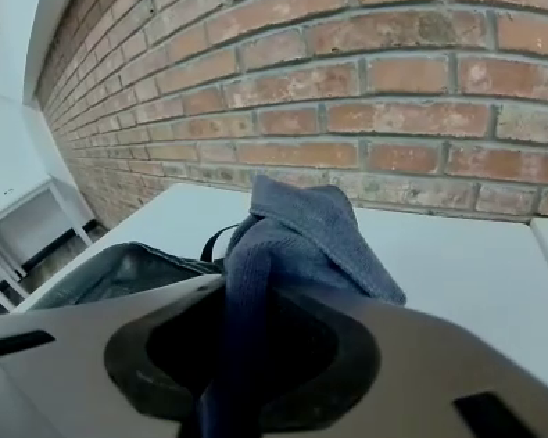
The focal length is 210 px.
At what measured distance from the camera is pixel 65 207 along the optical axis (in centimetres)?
126.5

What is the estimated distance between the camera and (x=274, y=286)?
0.10m

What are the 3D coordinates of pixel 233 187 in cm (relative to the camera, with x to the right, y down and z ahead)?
(-9.5, -7.3, 48.4)

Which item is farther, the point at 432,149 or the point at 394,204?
the point at 394,204

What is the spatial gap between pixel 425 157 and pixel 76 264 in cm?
67.5

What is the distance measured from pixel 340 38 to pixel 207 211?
40.2cm

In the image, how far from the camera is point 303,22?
0.691 ft

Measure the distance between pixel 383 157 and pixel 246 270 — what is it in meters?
0.29

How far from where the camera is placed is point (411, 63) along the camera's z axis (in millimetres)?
199

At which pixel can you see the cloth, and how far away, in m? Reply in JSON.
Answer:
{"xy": [300, 233], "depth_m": 0.110}

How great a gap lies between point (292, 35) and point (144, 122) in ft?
1.56

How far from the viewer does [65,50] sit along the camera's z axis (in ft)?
1.41

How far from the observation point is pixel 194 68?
317mm

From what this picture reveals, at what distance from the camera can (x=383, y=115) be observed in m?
0.26

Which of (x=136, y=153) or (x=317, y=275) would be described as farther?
(x=136, y=153)

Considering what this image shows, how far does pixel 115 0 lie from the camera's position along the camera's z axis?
0.810 feet

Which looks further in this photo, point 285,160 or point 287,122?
point 285,160

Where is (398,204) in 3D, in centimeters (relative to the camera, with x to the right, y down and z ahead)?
(21.2, -1.8, 33.7)

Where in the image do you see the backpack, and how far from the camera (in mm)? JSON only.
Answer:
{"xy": [106, 275], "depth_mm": 153}
